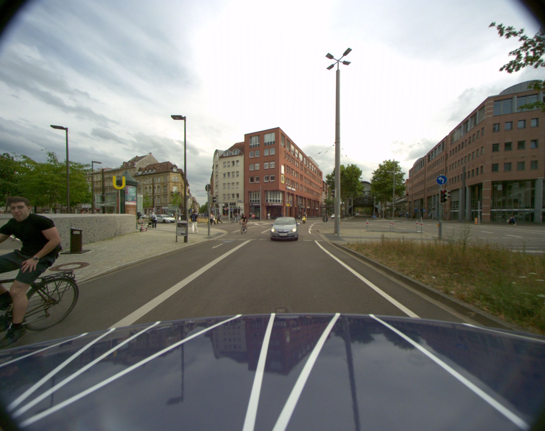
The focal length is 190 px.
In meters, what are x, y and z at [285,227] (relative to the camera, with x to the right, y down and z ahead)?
(0.73, 0.59, 11.92)

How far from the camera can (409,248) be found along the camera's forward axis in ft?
22.4

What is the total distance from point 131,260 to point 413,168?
96907mm

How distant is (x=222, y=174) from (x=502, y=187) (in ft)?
187

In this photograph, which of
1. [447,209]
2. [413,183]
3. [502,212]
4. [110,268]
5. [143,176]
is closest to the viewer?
[110,268]

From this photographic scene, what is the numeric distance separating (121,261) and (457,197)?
56738mm

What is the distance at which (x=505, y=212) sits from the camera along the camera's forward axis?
33316 mm

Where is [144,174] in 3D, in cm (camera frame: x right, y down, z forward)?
(-4555, -1511, 6780)

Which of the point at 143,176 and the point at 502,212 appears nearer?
the point at 502,212

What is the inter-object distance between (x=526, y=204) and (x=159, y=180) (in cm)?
8667

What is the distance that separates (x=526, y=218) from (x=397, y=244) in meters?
41.6

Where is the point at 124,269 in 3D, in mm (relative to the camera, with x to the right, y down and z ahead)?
(-4787, 1660, 6137)

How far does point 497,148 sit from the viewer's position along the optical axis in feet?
112

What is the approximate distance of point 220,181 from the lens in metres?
53.2

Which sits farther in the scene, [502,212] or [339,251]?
[502,212]

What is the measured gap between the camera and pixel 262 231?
18463mm

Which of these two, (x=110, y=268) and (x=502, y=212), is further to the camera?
(x=502, y=212)

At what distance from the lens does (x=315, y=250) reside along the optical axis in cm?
801

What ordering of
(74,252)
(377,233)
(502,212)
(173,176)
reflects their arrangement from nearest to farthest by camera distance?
(74,252), (377,233), (502,212), (173,176)

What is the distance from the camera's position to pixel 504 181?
34242 millimetres

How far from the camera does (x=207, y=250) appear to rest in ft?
31.4

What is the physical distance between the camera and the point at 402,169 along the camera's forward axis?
6086 centimetres

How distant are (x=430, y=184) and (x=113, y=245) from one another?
239 ft
